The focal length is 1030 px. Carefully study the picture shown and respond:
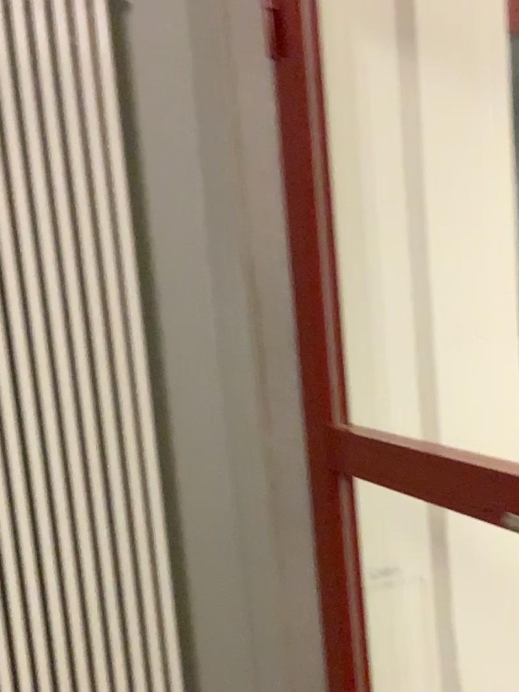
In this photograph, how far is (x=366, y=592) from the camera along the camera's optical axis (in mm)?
2503

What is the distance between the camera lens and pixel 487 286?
254cm

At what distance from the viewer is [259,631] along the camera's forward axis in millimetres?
2597

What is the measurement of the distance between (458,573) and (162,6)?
5.13ft

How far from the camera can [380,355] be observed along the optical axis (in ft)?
8.18

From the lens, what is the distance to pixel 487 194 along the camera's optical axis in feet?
8.31

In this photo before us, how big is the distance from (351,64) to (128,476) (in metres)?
1.09

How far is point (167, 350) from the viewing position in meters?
2.60

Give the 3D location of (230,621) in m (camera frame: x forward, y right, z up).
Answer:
(2.65, -0.08, -0.72)

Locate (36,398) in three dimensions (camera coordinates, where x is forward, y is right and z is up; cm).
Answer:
(240, -52, -12)

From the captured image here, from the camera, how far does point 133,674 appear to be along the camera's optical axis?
2468 millimetres

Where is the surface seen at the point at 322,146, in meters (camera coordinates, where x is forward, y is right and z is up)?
(2.14, 0.13, 0.40)

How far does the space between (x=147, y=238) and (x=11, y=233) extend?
350 mm

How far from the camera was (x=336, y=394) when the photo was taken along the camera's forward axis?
2.11m

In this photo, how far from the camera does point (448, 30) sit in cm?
247
